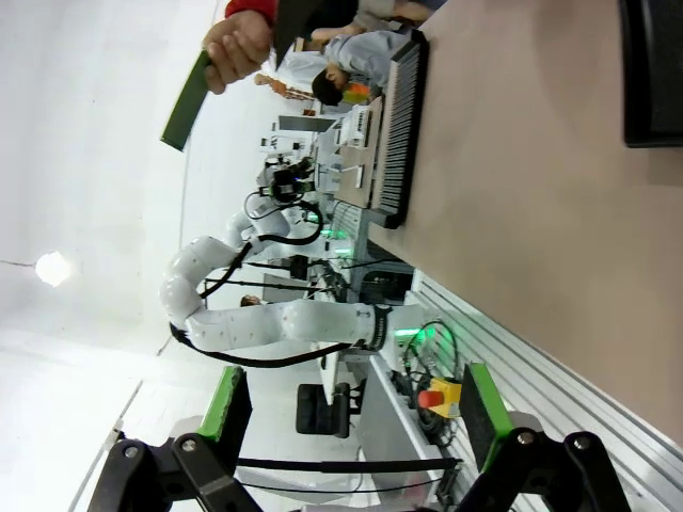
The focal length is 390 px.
Operator: Which is the more faraway one, the spot at (223, 262) or the spot at (201, 129)?
Robot: The spot at (201, 129)
Operator: The spot at (586, 138) is how far from the camera?
Robot: 1.1 ft
Operator: Give the 3D distance separating the spot at (46, 72) and the spot at (201, 129).
Robot: 8.6 ft
Operator: Is the spot at (522, 154) or the spot at (46, 72) the nearer one?
Robot: The spot at (522, 154)
Operator: camera distance: the spot at (368, 50) less than the spot at (113, 408)?
Robot: Yes
Operator: how far away is the spot at (586, 138) from the spot at (223, 262)
Robot: 3.2 ft
